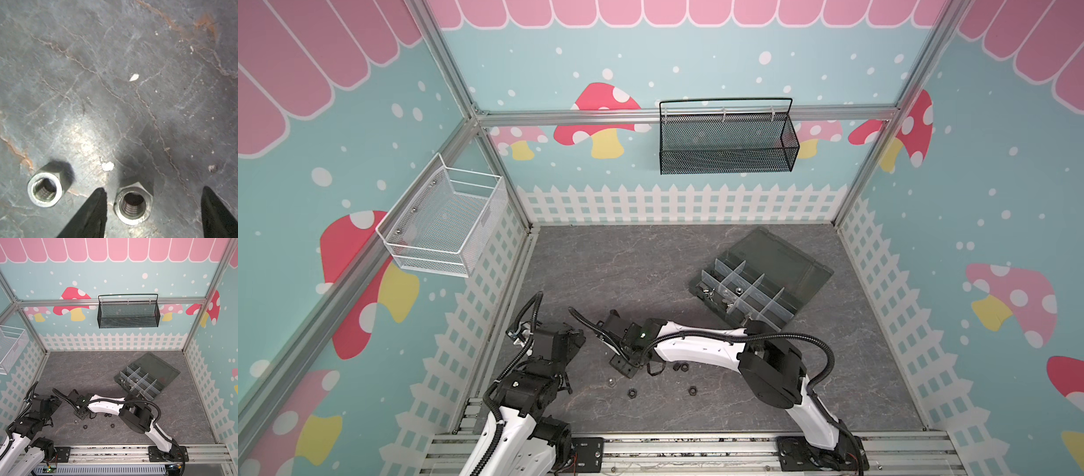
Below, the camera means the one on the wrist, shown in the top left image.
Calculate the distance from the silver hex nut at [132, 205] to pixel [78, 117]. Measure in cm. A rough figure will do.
7 cm
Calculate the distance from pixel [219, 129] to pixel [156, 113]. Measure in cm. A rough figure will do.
5 cm
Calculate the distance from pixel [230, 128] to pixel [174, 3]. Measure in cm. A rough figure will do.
9 cm
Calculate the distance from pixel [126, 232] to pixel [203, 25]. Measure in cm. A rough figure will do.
14 cm
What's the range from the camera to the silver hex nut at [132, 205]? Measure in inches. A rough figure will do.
5 in
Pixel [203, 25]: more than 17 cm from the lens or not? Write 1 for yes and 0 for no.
0
